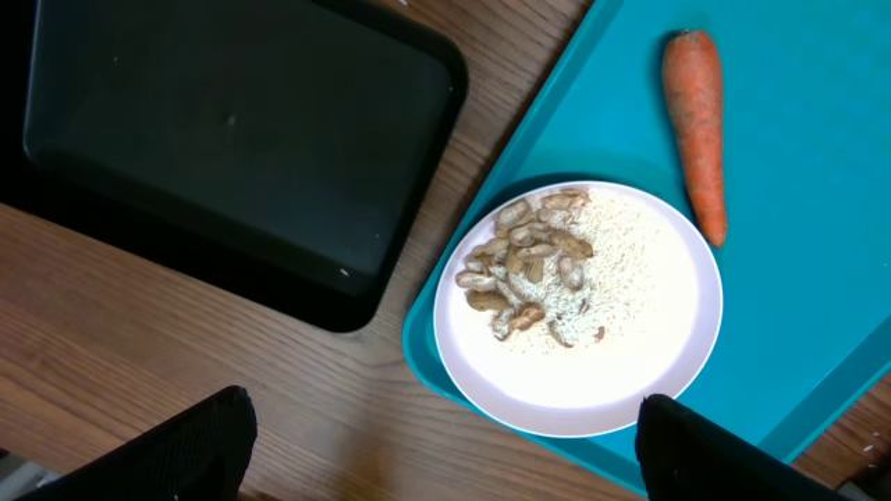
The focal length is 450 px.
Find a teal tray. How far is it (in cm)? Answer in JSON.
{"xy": [802, 350], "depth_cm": 31.7}
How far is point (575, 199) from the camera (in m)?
0.280
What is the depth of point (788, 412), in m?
0.334
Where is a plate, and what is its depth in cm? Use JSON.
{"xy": [567, 395], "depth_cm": 33.1}
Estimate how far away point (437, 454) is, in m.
0.366
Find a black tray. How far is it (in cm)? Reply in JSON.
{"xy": [119, 169], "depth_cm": 29.7}
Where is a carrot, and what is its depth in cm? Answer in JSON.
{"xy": [691, 63], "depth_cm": 23.8}
